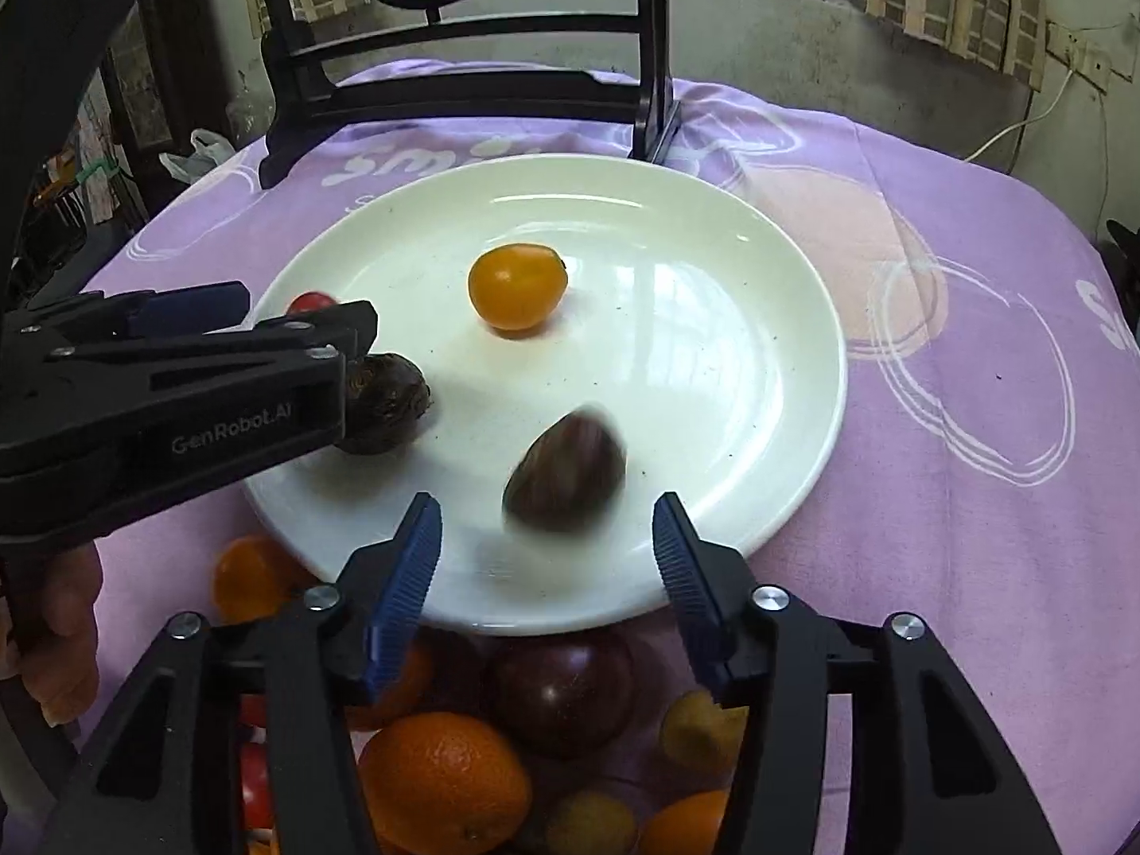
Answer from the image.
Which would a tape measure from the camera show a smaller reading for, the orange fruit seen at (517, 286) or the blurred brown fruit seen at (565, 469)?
the blurred brown fruit
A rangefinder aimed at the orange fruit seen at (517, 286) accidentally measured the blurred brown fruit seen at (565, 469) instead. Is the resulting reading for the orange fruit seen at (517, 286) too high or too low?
too low
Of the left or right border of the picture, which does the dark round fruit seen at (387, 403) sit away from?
right
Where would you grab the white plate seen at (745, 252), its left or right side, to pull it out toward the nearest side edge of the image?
right
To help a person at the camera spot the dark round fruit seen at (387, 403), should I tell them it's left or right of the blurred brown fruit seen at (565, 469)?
left
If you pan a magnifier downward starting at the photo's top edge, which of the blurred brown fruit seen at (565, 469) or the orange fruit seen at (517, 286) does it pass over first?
the orange fruit
